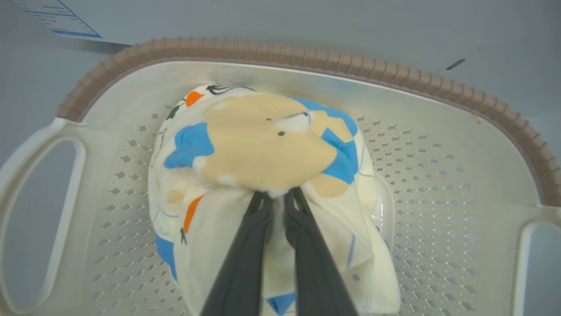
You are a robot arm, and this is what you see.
### Would point (378, 133) be farther from the viewpoint than point (494, 277)? (yes/no)
yes

### How far away does point (409, 105) sit from the point where this was shot (cm)?
13.9 centimetres

### Camera-to-point (474, 127) range (cm)?
12.5 centimetres

### What distance is point (441, 296) from the camera at (cm)?
14.6 centimetres

